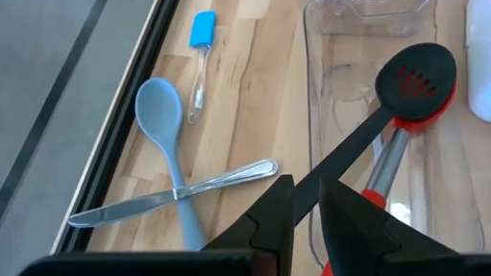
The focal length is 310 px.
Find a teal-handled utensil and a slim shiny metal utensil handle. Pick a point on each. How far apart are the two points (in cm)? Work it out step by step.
Teal-handled utensil: at (159, 108), depth ≈ 37.2 cm
Slim shiny metal utensil handle: at (116, 212), depth ≈ 31.0 cm
Offset across the image ≈ 11.1 cm
Depth offset = 37.2 − 31.0 = 6.2 cm
Distance = √(offset across the image² + depth offset²) = √(11.1² + 6.2²) = 12.7 cm
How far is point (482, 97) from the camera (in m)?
0.30
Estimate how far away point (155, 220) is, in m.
0.34
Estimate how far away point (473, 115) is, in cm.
33.2
